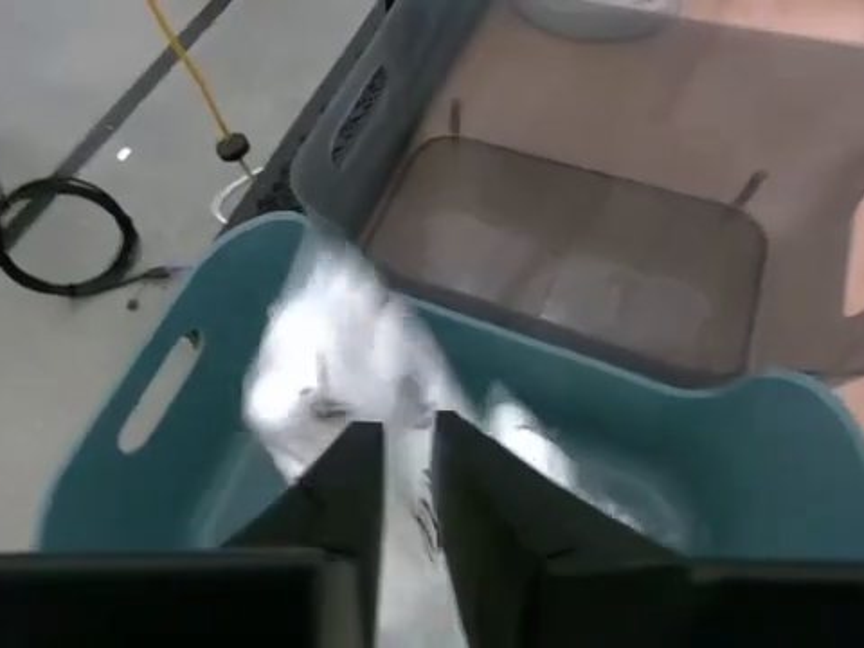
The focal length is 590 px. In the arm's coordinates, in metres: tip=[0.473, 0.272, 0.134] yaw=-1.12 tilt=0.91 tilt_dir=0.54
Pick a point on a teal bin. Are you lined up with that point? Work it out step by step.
Teal bin: at (735, 465)
Going straight down, the gripper lands at: (412, 516)
Gap right in the picture ≈ 0.101 m
Gap up in the picture ≈ 0.018 m
Picture right, in the arm's axes = (cos(yaw), sin(yaw)) = (cos(-1.12), sin(-1.12)) = (0.436, -0.900)
Picture up, in the arm's axes = (-sin(yaw), cos(yaw)) = (0.900, 0.436)
Move = gap right × picture right + gap up × picture up = 0.101 × (0.436, -0.900) + 0.018 × (0.900, 0.436) = (0.060, -0.083) m
Target = tip + move = (0.473, 0.272) + (0.060, -0.083) = (0.533, 0.189) m
Distance to move = √(0.060² + (-0.083)²) = 0.102 m
Lined up (within 0.02 m)? 0.102 ≥ 0.02, so no
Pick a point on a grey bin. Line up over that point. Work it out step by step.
Grey bin: at (603, 189)
Going straight down, the gripper lands at: (412, 516)
Gap right in the picture ≈ 0.098 m
Gap up in the picture ≈ 0.161 m
Picture right, in the arm's axes = (cos(yaw), sin(yaw)) = (cos(-1.12), sin(-1.12)) = (0.436, -0.900)
Picture up, in the arm's axes = (-sin(yaw), cos(yaw)) = (0.900, 0.436)
Move = gap right × picture right + gap up × picture up = 0.098 × (0.436, -0.900) + 0.161 × (0.900, 0.436) = (0.188, -0.018) m
Target = tip + move = (0.473, 0.272) + (0.188, -0.018) = (0.661, 0.254) m
Distance to move = √(0.188² + (-0.018)²) = 0.189 m
Lined up to begin with (within 0.02 m)? 0.189 ≥ 0.02, so no
